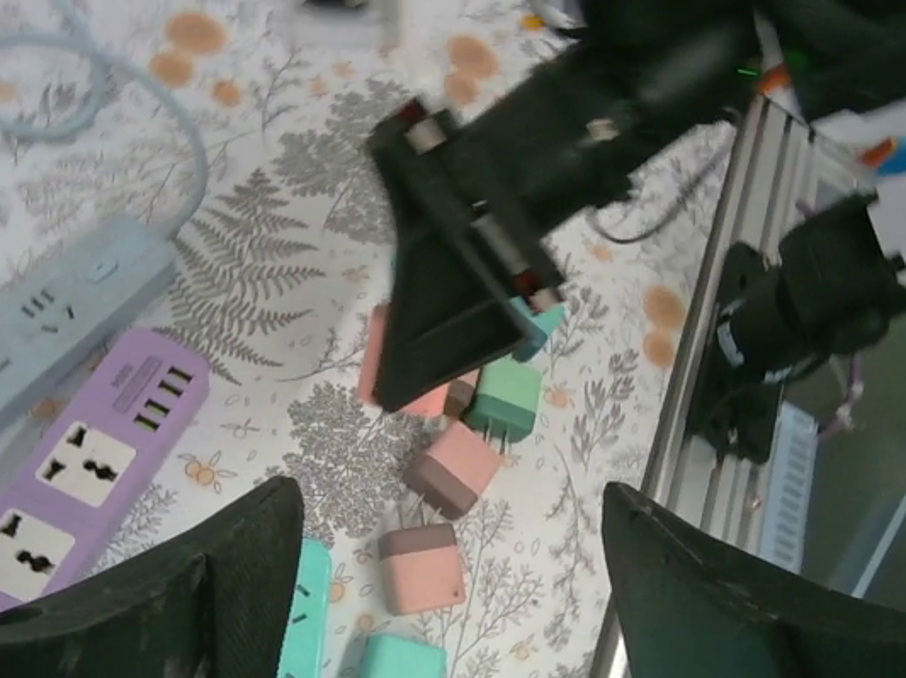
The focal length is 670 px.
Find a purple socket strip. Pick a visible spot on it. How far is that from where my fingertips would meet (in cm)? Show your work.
Where the fingertips would meet: pixel (449, 493), depth ~ 14.9 cm
Purple socket strip: pixel (48, 527), depth ~ 30.9 cm
Ahead = object depth - fingertip depth = 30.9 - 14.9 = 16.0 cm
Right of the fingertips ~ -18.6 cm
Down from the fingertips ~ 3.7 cm
Straight-line distance = sqrt(ahead**2 + right**2 + down**2) = sqrt(16.0**2 + (-18.6)**2 + 3.7**2) = 24.8 cm
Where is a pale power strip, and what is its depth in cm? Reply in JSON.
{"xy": [14, 349], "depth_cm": 33.3}
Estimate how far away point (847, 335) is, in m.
0.428
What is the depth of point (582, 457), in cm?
45.6
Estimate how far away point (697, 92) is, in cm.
24.0
